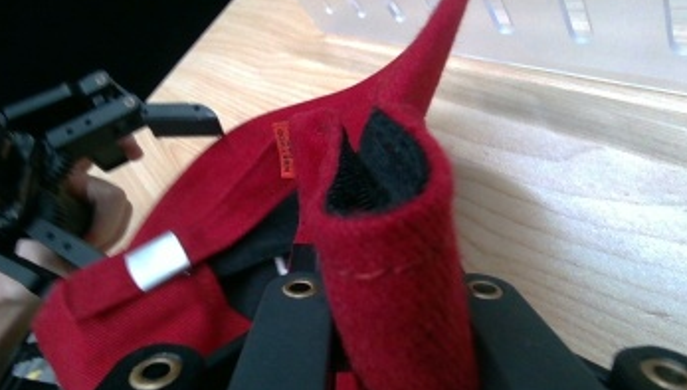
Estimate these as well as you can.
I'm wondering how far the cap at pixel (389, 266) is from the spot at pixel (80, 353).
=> About 119 mm
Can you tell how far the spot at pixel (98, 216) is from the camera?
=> About 222 mm
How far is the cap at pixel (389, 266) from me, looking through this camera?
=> About 55 mm
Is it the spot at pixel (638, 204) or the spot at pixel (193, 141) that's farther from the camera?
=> The spot at pixel (193, 141)
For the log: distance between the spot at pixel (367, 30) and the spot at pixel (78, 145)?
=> About 209 mm
